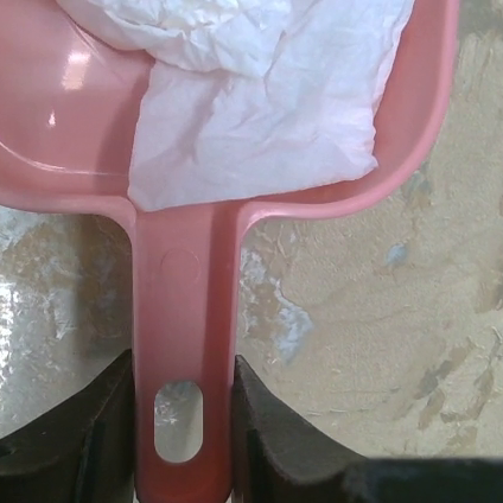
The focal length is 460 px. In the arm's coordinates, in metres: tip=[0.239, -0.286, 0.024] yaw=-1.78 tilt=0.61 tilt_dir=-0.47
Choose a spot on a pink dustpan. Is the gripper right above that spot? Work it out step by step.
Pink dustpan: at (17, 106)
Going straight down, the gripper lands at: (184, 364)
Error right in the picture ≈ -0.046 m
Error up in the picture ≈ 0.077 m
Picture right, in the arm's axes = (cos(yaw), sin(yaw)) = (cos(-1.78), sin(-1.78)) = (-0.208, -0.978)
Picture up, in the arm's axes = (-sin(yaw), cos(yaw)) = (0.978, -0.208)
Move = error right · picture right + error up · picture up = -0.046 · (-0.208, -0.978) + 0.077 · (0.978, -0.208) = (0.085, 0.029) m
Target = tip + move = (0.239, -0.286) + (0.085, 0.029) = (0.324, -0.257) m
Length of the move = √(0.085² + 0.029²) = 0.090 m
Lined up (within 0.02 m)? 0.090 ≥ 0.02, so no
